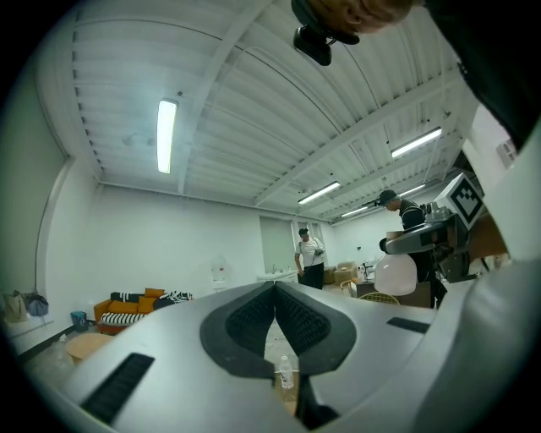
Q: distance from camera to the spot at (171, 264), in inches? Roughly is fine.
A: roughly 82 in
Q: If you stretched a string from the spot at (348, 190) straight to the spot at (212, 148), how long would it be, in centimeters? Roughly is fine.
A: roughly 364 cm
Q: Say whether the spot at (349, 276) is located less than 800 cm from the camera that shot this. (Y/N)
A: Y
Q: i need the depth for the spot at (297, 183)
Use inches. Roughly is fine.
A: roughly 126 in
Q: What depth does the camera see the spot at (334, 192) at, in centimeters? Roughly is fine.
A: roughly 377 cm
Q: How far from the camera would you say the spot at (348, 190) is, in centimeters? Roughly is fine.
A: roughly 345 cm
